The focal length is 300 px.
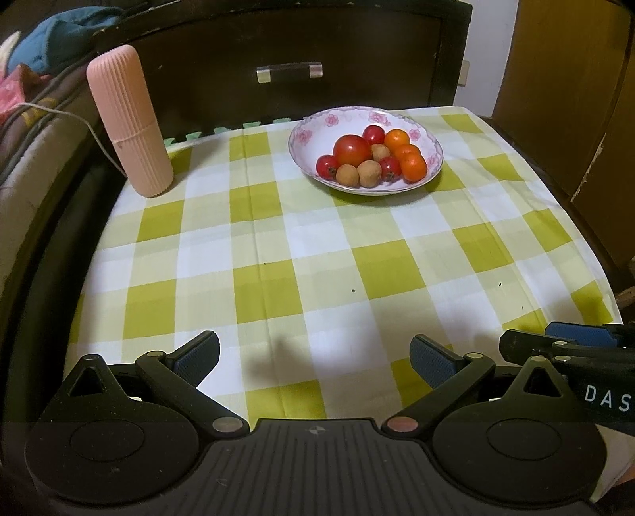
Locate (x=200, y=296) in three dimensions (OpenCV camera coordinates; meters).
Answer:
(-0.105, 0.025, 0.252)

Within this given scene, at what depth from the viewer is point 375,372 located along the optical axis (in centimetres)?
21.6

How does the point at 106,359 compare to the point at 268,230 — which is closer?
the point at 106,359

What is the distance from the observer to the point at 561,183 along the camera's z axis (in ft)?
1.972

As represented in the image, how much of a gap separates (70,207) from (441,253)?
430mm

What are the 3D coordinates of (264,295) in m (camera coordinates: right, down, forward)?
(-0.046, 0.024, 0.255)

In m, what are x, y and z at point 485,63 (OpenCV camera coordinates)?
(0.553, -0.673, 0.678)

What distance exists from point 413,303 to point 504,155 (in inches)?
11.98

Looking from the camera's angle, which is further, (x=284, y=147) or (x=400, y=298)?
(x=284, y=147)

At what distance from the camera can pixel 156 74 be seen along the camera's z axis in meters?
0.314

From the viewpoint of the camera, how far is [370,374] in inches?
8.45

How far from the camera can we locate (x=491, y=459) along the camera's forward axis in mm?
42

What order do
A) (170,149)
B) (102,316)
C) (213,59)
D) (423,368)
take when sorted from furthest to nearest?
(170,149) > (213,59) > (102,316) > (423,368)

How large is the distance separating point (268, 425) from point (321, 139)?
14.55 inches

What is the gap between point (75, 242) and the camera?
263 mm

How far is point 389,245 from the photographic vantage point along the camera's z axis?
11.23 inches

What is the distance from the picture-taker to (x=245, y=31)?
295 millimetres

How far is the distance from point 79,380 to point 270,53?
0.426m

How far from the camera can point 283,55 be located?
0.335 metres

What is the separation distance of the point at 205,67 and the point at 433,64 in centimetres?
34.7

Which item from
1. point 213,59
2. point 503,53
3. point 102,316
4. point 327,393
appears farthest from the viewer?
point 503,53

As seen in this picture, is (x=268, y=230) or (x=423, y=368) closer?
(x=423, y=368)

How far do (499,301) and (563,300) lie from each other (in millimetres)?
90
